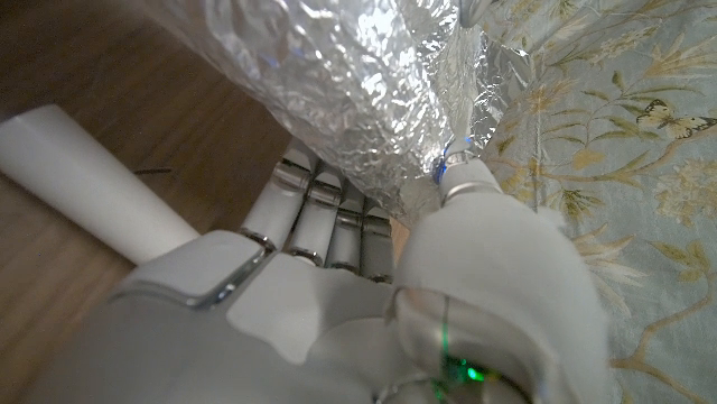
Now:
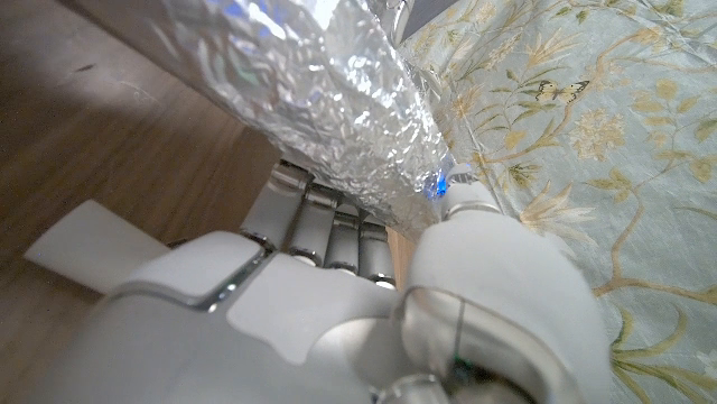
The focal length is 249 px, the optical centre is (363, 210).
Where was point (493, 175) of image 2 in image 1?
[543, 192]
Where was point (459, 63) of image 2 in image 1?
[559, 44]
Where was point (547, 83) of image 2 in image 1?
[660, 105]
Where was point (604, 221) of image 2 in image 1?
[652, 295]
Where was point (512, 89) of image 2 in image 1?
[611, 97]
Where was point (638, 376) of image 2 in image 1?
out of view
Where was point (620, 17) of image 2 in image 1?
out of view
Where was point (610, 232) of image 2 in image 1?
[653, 309]
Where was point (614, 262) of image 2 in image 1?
[642, 341]
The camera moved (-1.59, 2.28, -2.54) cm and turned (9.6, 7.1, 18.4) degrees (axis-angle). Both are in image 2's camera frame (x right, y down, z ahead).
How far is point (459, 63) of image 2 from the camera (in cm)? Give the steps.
Match in image 1: (559, 44)
Lens distortion: small, but non-square pixels can throw off triangulation
Depth ≈ 78.1 cm
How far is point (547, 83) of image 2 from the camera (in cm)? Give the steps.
Match in image 1: (660, 105)
Lens distortion: small, but non-square pixels can throw off triangulation
Depth ≈ 51.5 cm
